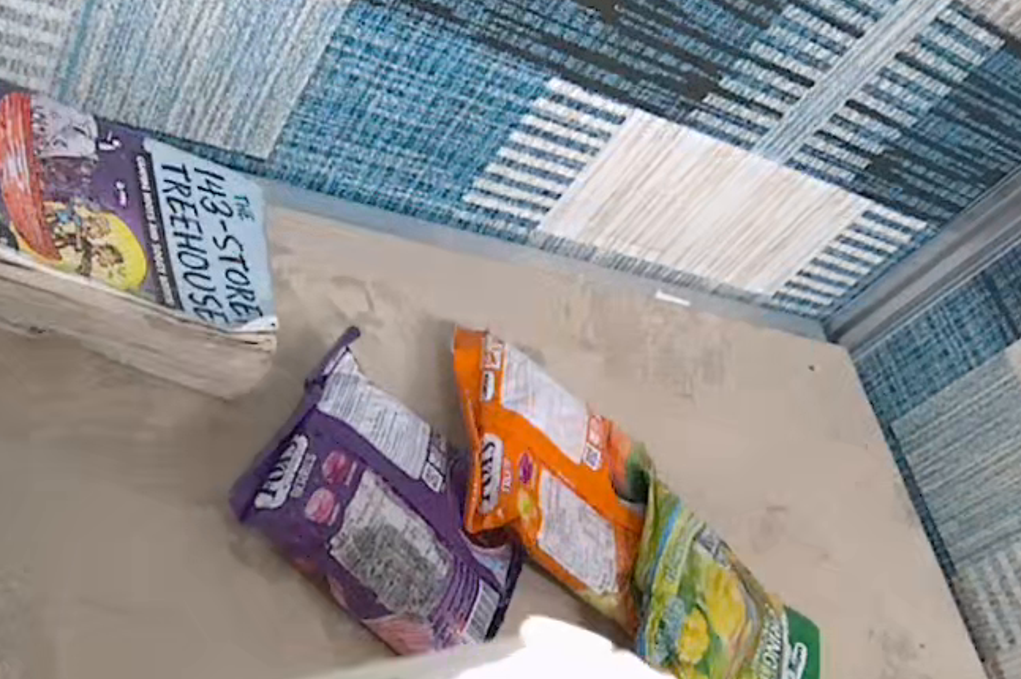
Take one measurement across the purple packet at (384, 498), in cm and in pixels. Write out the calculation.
Actual size ≈ 13.8 cm
Edges: (292, 420), (507, 602)
Size in the image = √((507 - 292)² + (602 - 420)²) = 282 px
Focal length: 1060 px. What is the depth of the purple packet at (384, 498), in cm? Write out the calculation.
Distance = focal length × actual size / size in the image = 1060 × 13.8 / 282 = 51.9 cm
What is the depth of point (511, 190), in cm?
71.8
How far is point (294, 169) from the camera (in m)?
0.656
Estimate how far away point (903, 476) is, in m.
0.911
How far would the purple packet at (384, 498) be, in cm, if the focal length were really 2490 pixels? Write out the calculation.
Distance = focal length × actual size / size in the image = 2490 × 13.8 / 282 = 121.9 cm
